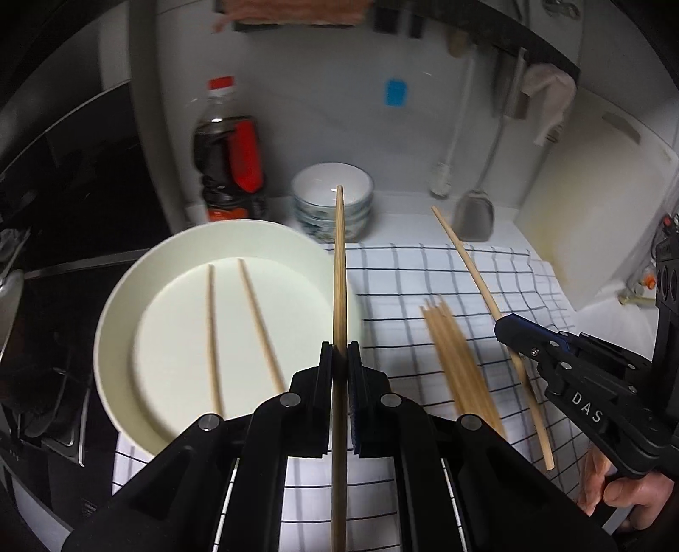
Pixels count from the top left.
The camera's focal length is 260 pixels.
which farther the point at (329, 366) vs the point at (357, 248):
the point at (357, 248)
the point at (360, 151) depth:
39 centimetres
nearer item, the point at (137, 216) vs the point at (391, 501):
the point at (391, 501)
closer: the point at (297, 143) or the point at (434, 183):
the point at (297, 143)
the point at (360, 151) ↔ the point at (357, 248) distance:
17 centimetres
